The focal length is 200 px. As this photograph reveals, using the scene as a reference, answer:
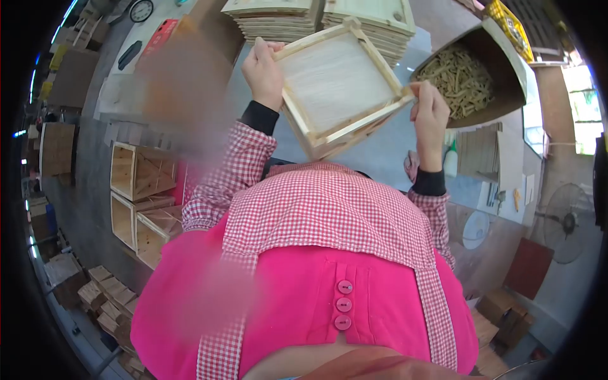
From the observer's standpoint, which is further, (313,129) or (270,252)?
(313,129)

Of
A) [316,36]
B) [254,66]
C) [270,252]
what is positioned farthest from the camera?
[316,36]

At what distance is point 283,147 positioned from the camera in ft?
1.93

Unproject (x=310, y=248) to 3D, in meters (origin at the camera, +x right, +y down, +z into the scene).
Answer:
(-0.001, 0.058, 0.162)

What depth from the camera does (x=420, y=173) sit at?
0.32 m

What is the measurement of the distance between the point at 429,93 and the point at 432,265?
249mm

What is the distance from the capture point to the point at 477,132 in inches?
21.54

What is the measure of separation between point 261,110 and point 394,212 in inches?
9.72

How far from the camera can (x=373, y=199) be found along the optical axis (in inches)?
8.35

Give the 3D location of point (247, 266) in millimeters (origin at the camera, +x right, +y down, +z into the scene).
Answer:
(-54, 72, 148)

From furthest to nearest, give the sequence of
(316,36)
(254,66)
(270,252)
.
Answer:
1. (316,36)
2. (254,66)
3. (270,252)

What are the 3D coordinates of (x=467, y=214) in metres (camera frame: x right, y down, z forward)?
(1.103, 0.231, 1.041)

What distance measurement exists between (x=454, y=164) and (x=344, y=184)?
2.161 feet

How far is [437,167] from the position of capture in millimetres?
282

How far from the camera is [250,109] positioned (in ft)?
0.96

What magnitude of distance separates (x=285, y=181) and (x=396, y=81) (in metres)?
0.26

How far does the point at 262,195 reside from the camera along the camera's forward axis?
20.7cm

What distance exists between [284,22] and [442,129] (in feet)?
1.65

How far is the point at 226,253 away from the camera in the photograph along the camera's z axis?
153mm

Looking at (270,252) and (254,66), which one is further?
(254,66)

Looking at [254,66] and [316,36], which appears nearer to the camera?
[254,66]

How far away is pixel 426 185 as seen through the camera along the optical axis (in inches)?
11.71

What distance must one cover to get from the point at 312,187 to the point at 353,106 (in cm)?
18.8
